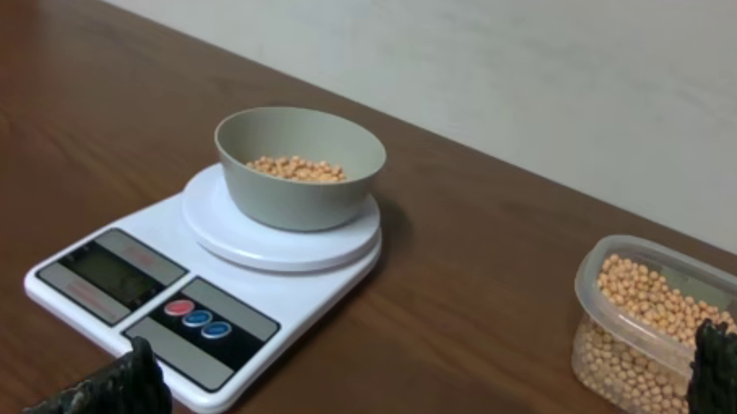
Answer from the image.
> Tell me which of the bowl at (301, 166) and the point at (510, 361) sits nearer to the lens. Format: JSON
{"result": "point at (510, 361)"}
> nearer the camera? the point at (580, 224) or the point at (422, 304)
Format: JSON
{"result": "point at (422, 304)"}
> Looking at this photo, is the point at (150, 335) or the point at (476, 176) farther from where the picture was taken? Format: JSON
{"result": "point at (476, 176)"}
